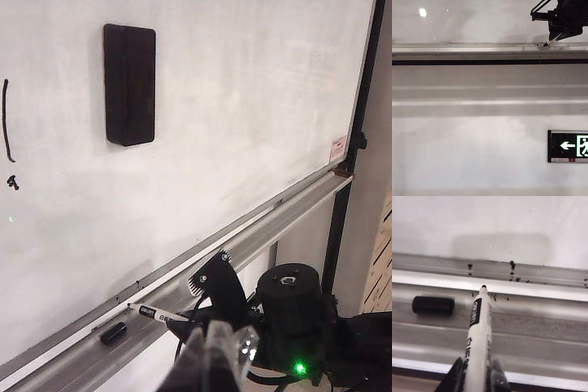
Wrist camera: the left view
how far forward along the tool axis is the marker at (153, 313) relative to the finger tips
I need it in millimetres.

Approx. 300 mm.

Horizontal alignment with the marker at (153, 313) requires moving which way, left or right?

Left.

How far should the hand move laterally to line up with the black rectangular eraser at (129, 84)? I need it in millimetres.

Left 111 mm.

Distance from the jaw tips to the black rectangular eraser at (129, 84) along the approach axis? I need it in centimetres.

Approx. 33.8 cm.

